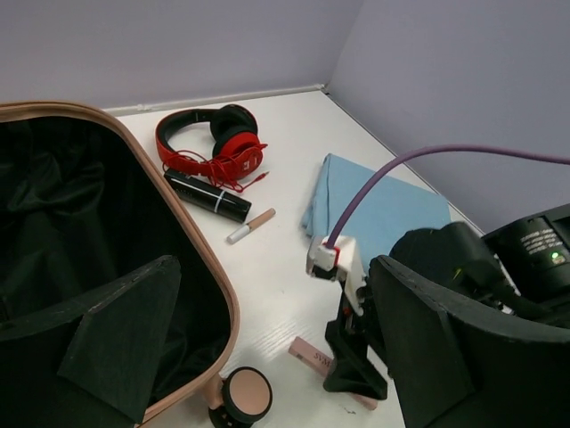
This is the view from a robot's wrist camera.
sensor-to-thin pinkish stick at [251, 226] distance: 560 millimetres
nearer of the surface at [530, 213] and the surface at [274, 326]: the surface at [274, 326]
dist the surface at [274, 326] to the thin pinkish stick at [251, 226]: 166 millimetres
